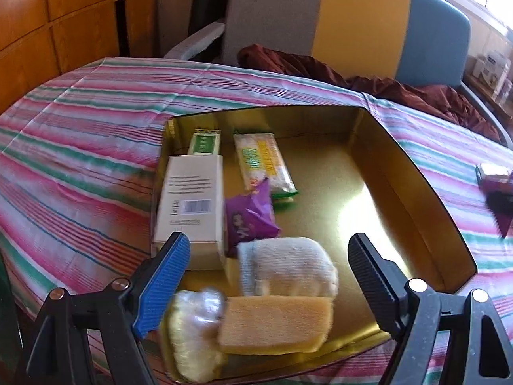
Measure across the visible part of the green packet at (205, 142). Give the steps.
Actual size ≈ 3.5 cm
Edges: (190, 141), (220, 143)
Apparent size = √((220 - 190)² + (143 - 141)²) = 30 px
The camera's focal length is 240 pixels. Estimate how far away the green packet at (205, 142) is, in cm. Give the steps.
Distance from the camera = focal length × actual size / apparent size = 240 × 3.5 / 30 = 28.0 cm
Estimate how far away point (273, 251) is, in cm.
16.7
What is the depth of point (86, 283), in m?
0.163
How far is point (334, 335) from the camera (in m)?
0.164
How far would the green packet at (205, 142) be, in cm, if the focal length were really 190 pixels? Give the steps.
Distance from the camera = focal length × actual size / apparent size = 190 × 3.5 / 30 = 22.2 cm
